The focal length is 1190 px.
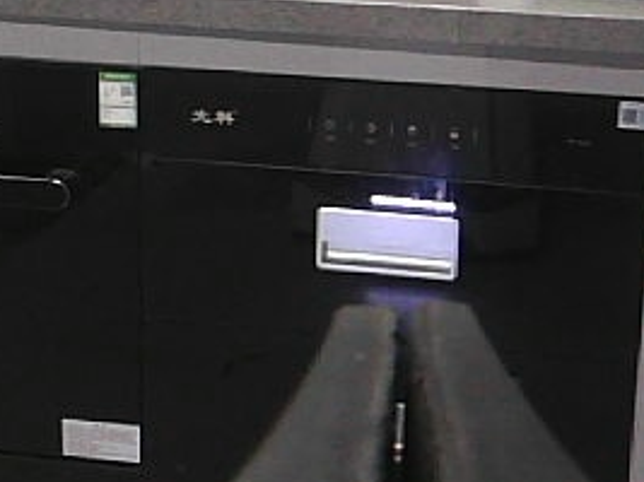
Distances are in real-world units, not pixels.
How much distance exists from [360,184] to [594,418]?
38.7cm

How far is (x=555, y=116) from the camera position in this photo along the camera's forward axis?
1.295 m

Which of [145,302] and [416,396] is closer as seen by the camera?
[416,396]

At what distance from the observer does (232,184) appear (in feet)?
4.595

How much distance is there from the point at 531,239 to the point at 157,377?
49.0cm

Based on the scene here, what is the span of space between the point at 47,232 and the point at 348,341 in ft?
4.577

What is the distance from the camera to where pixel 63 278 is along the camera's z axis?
1.484 metres

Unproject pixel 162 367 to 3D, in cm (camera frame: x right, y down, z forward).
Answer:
(-19.1, 15.1, 150.5)

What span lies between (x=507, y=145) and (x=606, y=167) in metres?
0.111

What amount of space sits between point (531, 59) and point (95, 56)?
1.623 feet

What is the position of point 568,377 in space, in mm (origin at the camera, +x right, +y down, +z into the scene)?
(285, 158, 1406)

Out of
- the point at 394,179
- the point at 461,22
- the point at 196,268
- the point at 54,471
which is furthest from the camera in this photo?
the point at 54,471

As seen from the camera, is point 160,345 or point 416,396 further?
point 160,345

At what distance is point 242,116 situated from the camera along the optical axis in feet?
4.488

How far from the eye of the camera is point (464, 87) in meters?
1.304

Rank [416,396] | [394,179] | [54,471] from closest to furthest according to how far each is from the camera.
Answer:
[416,396] → [394,179] → [54,471]

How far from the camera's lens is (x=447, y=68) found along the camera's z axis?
129.8 cm

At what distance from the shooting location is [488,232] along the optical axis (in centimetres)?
136.1

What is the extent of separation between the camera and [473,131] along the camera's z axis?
132.0cm

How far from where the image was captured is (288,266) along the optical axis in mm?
1425

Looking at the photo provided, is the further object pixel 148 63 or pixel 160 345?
pixel 160 345

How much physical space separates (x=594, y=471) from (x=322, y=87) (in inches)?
21.87

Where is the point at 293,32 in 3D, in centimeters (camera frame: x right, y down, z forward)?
(-3.3, -22.8, 130.6)
